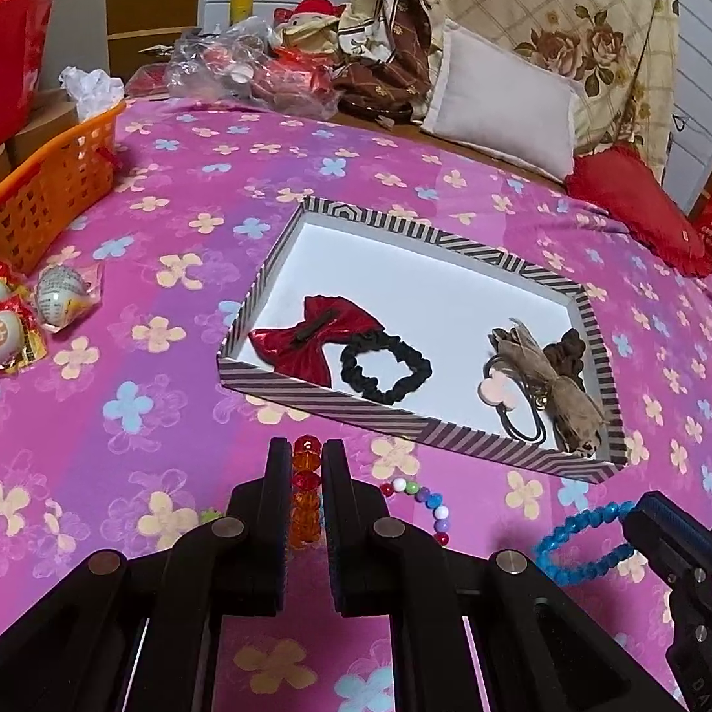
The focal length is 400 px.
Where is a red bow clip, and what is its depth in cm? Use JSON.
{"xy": [292, 350], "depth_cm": 29.1}
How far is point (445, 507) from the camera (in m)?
0.238
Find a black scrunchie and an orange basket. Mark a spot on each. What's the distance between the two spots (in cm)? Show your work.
Black scrunchie: at (371, 341), depth ≈ 31.1 cm
Orange basket: at (11, 225), depth ≈ 28.6 cm
Difference across the image ≈ 34.6 cm
Depth difference = 31.1 − 28.6 = 2.5 cm
Straight-line distance = √(difference across the image² + depth difference²) = √(34.6² + 2.5²) = 34.7 cm
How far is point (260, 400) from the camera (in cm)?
28.6
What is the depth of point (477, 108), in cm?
74.3
